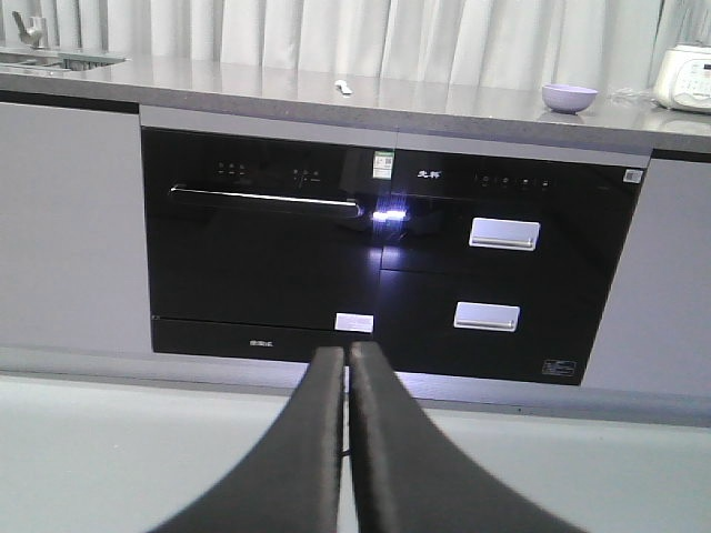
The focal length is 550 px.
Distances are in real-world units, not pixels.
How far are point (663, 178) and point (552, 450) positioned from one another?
2.410 ft

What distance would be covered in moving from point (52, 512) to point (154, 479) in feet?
0.67

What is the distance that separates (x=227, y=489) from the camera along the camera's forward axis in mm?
69

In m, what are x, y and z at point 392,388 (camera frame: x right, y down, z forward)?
(0.009, 0.025, 0.097)

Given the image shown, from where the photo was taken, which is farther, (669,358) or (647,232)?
(669,358)

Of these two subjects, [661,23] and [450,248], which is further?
[661,23]

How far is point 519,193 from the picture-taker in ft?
4.32

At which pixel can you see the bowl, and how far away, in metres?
[569, 97], 1.334 metres

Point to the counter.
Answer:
(221, 78)

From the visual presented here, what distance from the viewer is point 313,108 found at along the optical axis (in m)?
1.23

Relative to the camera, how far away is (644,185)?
1.30m

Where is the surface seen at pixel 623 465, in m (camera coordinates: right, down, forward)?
(0.714, 0.565, 1.413)

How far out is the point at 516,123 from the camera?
48.59 inches

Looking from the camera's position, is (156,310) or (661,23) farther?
(661,23)

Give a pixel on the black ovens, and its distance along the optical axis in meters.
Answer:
(266, 257), 1.378 meters

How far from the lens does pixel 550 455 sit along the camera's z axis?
142.8cm

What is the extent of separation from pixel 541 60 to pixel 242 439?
1464mm

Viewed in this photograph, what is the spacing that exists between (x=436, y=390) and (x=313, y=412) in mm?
1538

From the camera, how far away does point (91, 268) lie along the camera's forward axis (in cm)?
138.8

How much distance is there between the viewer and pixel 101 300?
1.43 m
